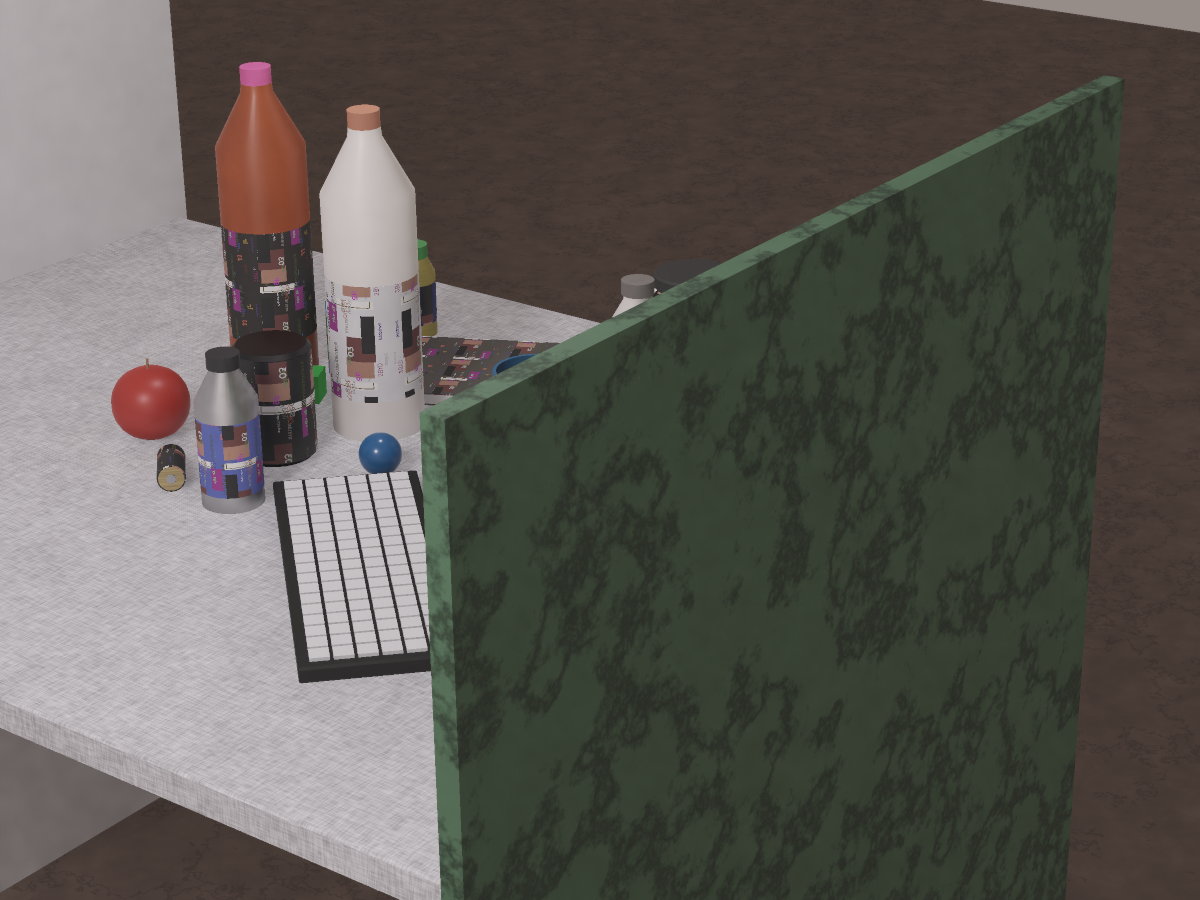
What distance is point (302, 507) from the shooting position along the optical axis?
2219mm

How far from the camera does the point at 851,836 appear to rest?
213.7 cm

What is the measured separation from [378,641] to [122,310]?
2.821 ft

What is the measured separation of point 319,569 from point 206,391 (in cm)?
21.4

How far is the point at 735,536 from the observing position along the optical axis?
186.2cm

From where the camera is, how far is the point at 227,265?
2506 millimetres

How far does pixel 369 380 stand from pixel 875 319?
0.59 meters

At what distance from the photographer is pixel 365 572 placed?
210.7 centimetres

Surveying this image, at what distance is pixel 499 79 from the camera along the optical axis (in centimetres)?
633.6

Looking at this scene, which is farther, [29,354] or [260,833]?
[29,354]

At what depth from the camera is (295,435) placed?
233.1 cm

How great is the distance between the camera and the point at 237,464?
7.320 feet

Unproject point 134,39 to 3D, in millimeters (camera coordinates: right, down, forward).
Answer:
(-530, -468, 2889)

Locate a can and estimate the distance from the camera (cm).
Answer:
(282, 393), 231.0 cm

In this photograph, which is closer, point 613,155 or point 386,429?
point 386,429

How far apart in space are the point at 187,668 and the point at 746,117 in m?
4.18

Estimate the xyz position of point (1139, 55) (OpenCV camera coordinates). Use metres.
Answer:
(1.376, -1.006, 6.469)
